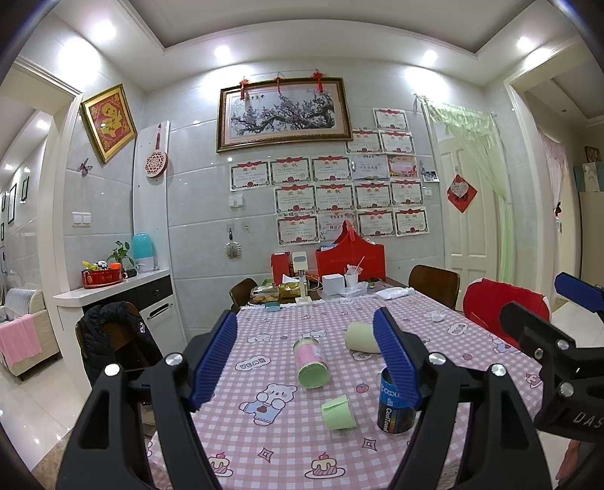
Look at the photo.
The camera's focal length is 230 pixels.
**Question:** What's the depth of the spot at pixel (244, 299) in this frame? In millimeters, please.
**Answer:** About 1130 millimeters from the camera.

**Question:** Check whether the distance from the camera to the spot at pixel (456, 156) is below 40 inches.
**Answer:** No.

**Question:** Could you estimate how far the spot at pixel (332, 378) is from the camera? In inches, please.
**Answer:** The camera is 18.4 inches from the spot at pixel (332, 378).

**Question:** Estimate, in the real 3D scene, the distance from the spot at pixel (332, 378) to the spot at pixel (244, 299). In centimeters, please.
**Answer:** It comes to 75.5 centimeters.

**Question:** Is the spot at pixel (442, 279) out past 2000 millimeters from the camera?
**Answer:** No.

